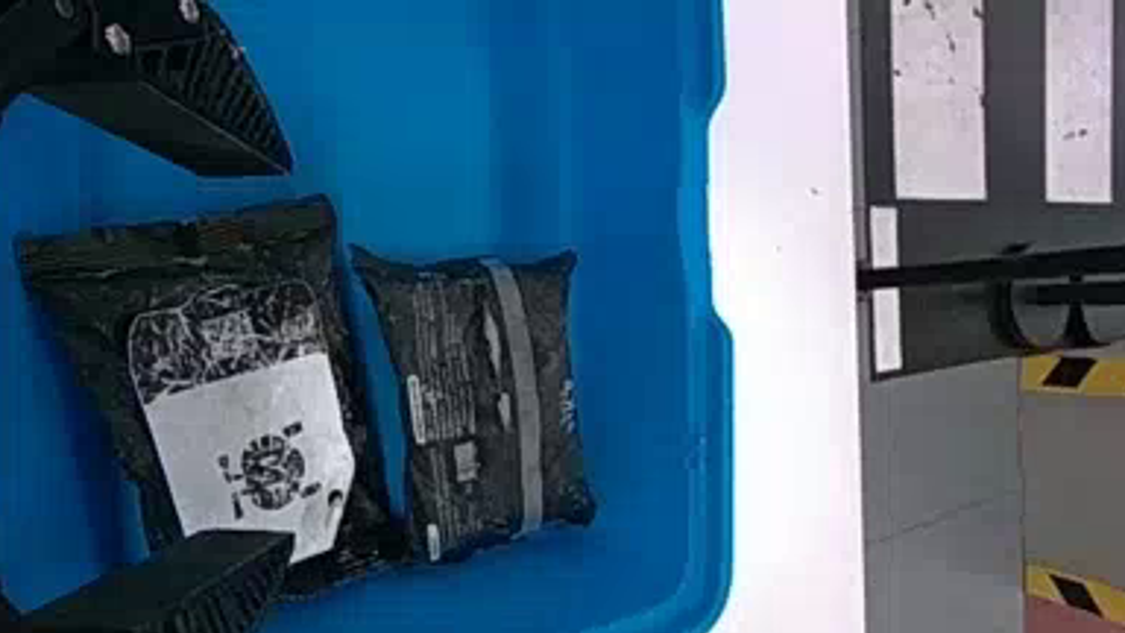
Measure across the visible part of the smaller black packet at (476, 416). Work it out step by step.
True size: about 10.1 cm
Endpoints: (464, 259), (487, 542)
Size in pixels = sqrt((487 - 464)^2 + (542 - 259)^2) = 284 px
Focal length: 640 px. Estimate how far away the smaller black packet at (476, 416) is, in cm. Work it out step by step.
Depth = focal length * true size / size in pixels = 640 * 10.1 / 284 = 22.8 cm
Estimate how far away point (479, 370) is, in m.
0.212
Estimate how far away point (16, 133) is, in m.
0.182
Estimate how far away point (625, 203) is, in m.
0.259
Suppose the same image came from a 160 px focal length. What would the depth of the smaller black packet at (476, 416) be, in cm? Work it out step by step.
Depth = focal length * true size / size in pixels = 160 * 10.1 / 284 = 5.7 cm
